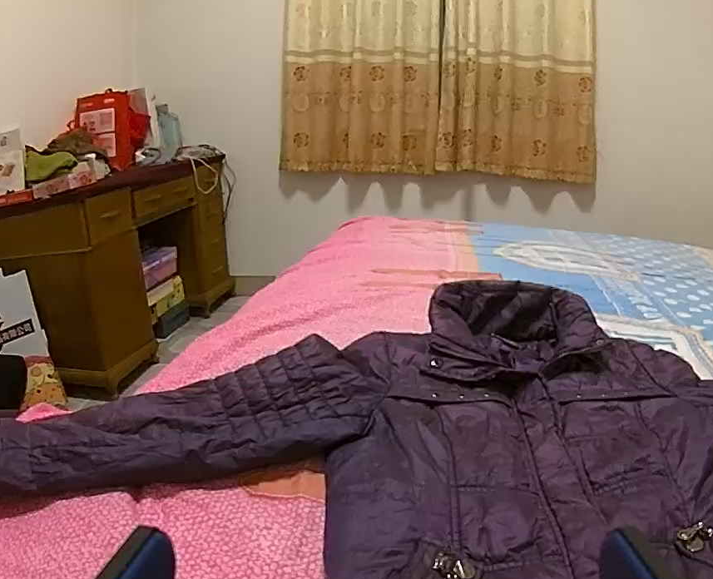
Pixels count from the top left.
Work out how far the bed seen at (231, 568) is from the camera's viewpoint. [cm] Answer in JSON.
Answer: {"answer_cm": 30.8}
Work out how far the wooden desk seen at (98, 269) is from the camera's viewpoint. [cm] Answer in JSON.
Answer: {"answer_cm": 151.8}
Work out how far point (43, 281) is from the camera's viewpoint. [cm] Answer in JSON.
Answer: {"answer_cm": 149.9}
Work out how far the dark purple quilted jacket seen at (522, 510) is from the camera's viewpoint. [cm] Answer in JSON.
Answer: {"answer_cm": 32.9}
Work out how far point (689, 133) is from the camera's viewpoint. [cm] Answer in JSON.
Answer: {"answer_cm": 192.9}
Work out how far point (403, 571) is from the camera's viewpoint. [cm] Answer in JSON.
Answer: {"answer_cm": 27.8}
